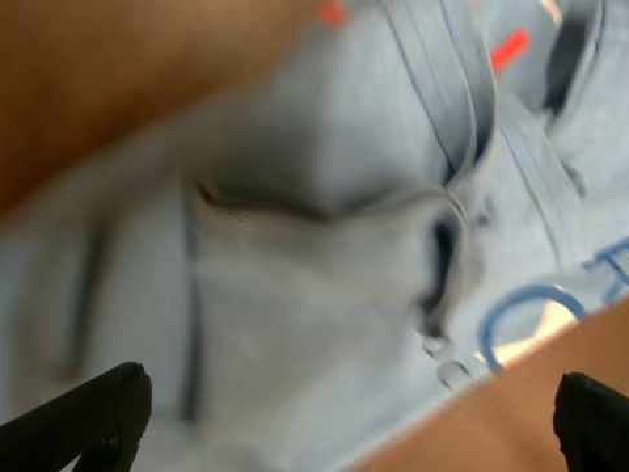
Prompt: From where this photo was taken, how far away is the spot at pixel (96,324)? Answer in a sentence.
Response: The camera sees the spot at pixel (96,324) at a depth of 16.8 cm.

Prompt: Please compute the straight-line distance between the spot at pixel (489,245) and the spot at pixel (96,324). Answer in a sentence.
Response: The spot at pixel (489,245) and the spot at pixel (96,324) sit about 15.3 cm from each other.

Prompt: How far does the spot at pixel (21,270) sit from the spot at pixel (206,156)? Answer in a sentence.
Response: The vector from the spot at pixel (206,156) to the spot at pixel (21,270) has a length of 7.8 cm.

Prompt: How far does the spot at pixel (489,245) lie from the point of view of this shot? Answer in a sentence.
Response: The picture puts the spot at pixel (489,245) at a depth of 16.0 cm.

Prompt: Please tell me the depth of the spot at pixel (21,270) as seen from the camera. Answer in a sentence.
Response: The depth of the spot at pixel (21,270) is 16.2 cm.

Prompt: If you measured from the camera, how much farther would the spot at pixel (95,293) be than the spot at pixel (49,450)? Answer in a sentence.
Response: Compared with the spot at pixel (49,450), the spot at pixel (95,293) is farther from the lens by 9.6 cm.

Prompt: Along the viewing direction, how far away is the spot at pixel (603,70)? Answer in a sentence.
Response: The spot at pixel (603,70) appears at a camera distance of 14.7 cm.

